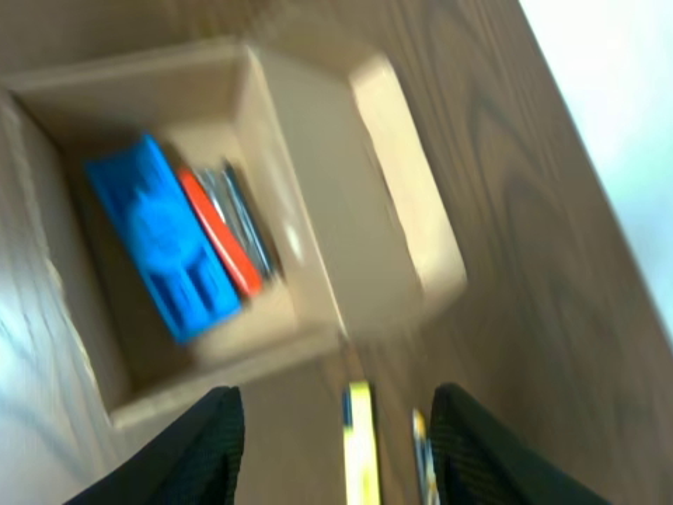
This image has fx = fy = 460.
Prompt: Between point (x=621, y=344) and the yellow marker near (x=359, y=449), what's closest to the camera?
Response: yellow marker near (x=359, y=449)

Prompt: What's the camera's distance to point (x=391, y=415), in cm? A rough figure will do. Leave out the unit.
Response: 38

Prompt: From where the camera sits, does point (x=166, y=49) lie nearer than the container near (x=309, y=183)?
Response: No

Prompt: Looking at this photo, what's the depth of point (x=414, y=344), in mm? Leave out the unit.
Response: 390

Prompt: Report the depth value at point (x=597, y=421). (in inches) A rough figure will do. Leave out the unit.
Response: 17

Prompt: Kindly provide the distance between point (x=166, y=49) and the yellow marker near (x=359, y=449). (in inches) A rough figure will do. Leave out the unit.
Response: 14

